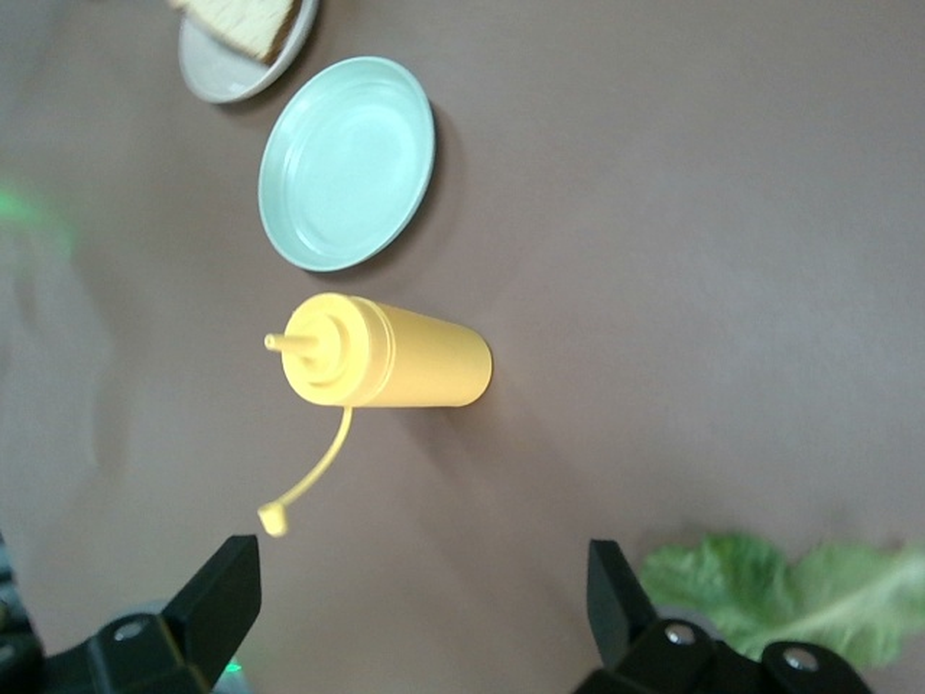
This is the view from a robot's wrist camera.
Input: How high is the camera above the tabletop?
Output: around 39.6 cm
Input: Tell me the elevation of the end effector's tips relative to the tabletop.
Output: around 25.1 cm
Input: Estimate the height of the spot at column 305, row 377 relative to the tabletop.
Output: around 17.3 cm
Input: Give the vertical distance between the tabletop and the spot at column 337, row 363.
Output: around 17.1 cm
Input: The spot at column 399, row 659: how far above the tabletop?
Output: around 0.0 cm
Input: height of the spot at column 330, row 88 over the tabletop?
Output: around 1.8 cm
